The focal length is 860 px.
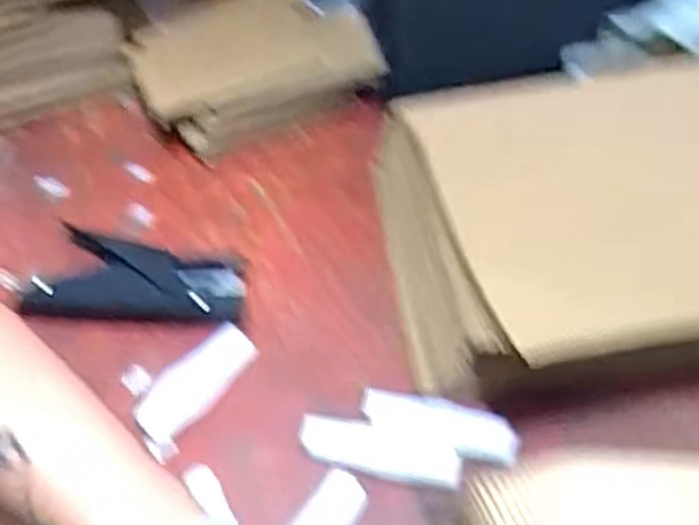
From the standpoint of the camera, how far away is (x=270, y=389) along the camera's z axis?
1.847 feet

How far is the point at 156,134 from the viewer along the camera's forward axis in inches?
27.94

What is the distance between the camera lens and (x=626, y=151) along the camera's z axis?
578 mm

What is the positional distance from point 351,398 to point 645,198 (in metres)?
0.238

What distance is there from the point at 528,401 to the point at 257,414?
0.177 m

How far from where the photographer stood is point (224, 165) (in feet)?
2.233

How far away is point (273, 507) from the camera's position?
523 mm

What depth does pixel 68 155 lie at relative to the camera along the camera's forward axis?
0.707 m

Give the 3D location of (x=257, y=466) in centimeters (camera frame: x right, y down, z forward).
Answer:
(-5.8, 12.7, 53.7)

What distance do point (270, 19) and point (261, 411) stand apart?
14.61 inches

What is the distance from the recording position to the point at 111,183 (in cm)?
68.7

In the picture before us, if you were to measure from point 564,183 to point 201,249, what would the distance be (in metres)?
0.262

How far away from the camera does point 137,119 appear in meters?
0.726

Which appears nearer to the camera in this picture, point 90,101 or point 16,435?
point 16,435

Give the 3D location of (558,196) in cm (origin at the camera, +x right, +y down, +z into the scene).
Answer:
(13.9, -4.4, 57.3)

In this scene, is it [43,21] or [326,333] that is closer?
[326,333]

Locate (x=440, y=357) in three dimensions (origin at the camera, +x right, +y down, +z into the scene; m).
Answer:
(0.059, 0.061, 0.553)

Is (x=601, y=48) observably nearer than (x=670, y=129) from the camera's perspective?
No

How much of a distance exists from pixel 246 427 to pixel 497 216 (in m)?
0.209

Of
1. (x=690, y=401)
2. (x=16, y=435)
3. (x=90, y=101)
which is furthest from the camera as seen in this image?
(x=90, y=101)

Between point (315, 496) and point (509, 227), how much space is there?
206 millimetres

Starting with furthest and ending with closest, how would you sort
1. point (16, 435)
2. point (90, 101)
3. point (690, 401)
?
point (90, 101), point (690, 401), point (16, 435)

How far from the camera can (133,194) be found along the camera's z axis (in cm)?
67.7
